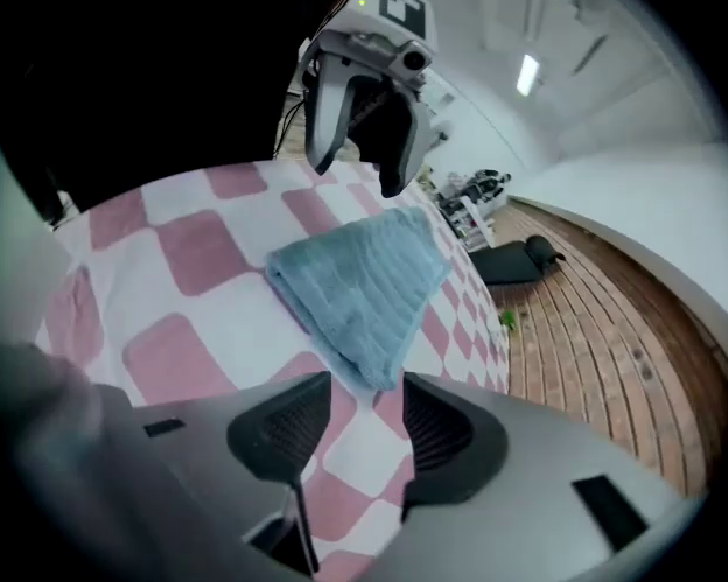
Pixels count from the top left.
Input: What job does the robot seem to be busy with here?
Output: Folding a towel
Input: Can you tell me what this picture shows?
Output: A wide-angle view past a gripper's dark-tipped jaws shows a folded blue towel on a pink and white checked tablecloth, with another robot gripper above it and a room with a wood-plank floor beyond.
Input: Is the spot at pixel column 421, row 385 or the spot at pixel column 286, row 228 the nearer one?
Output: the spot at pixel column 421, row 385
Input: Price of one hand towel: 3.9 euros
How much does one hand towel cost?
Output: One hand towel costs 3.9 euros.
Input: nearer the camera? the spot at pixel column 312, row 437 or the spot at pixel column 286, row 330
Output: the spot at pixel column 312, row 437
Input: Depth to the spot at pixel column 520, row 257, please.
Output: about 819 millimeters
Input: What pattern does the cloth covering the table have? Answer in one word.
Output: Checkered
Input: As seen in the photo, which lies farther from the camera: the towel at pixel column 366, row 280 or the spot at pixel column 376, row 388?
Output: the towel at pixel column 366, row 280
